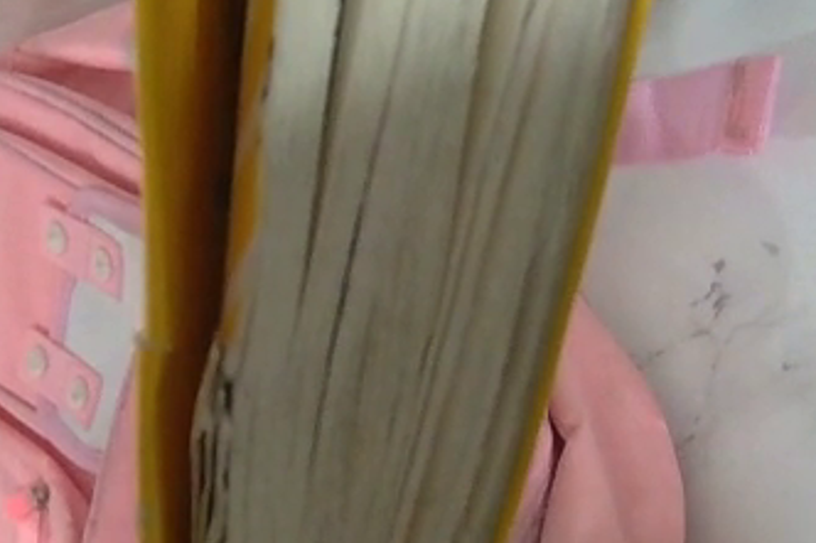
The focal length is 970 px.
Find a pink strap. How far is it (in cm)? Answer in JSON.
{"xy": [711, 109], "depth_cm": 28.3}
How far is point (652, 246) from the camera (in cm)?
29.7
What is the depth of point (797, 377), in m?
0.262
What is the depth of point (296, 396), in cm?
5.4
